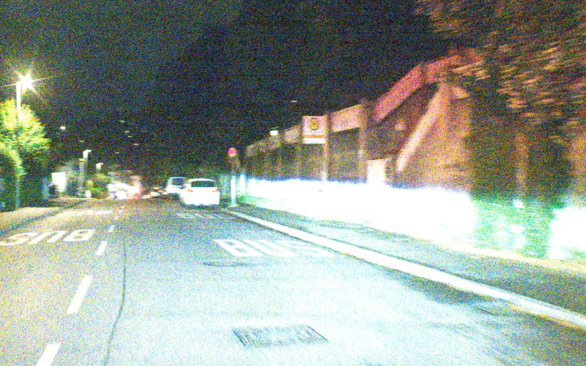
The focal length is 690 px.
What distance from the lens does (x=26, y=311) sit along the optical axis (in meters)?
8.27

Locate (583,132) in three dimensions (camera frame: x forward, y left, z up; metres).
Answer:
(11.28, -4.79, 0.79)

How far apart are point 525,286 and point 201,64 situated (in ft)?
180

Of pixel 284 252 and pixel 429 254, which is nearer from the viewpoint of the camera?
pixel 429 254

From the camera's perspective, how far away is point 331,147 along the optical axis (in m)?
24.0

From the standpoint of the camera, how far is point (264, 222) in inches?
957

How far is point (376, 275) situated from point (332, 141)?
1328 centimetres

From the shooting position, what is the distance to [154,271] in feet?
36.8

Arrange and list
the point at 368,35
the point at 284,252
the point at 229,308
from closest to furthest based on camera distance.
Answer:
1. the point at 229,308
2. the point at 284,252
3. the point at 368,35

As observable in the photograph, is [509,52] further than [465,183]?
No

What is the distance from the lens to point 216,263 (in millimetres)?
12298

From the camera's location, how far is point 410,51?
21842 mm

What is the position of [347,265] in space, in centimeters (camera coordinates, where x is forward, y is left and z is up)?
(1235, -98, -141)

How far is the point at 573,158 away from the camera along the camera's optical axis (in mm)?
11301

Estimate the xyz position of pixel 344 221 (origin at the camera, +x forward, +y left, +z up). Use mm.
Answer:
(20993, -1573, -1108)

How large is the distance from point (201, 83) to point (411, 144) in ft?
169

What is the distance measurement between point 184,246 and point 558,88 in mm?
8500

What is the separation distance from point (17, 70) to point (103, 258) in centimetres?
3428

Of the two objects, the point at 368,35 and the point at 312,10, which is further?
the point at 312,10

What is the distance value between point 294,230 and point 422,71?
6088 mm

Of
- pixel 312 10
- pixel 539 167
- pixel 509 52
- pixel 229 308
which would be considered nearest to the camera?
pixel 229 308

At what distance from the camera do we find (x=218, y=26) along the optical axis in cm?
6609

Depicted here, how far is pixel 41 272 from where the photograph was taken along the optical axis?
11.6 metres
